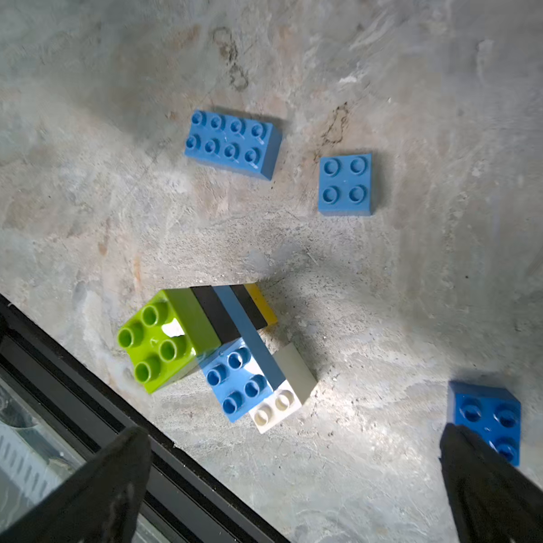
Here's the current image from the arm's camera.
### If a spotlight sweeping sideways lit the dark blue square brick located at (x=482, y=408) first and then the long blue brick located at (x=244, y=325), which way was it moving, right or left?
left

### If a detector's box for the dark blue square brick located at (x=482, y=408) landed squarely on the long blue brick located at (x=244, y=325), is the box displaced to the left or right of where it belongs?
left

